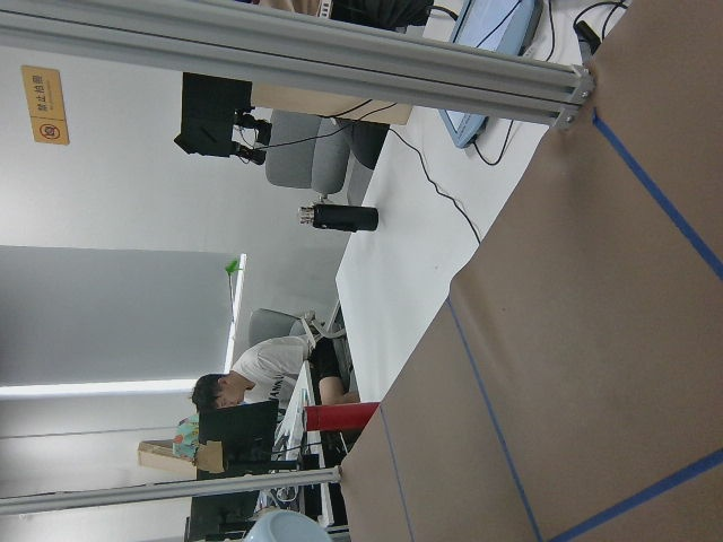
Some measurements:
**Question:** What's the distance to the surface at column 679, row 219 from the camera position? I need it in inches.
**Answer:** That's 19.0 inches.

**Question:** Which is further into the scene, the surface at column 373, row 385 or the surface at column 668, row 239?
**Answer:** That's the surface at column 373, row 385.

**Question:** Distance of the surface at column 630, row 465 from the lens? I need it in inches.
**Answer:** Depth: 20.8 inches.

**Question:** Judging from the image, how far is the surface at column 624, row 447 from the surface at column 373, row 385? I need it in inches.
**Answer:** Approximately 39.6 inches.

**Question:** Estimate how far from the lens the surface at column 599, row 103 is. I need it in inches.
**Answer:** The depth is 22.7 inches.

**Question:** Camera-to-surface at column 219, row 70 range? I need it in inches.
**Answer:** I'd estimate 18.9 inches.

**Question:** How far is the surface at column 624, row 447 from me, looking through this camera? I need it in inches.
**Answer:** It's roughly 21.1 inches from the lens.

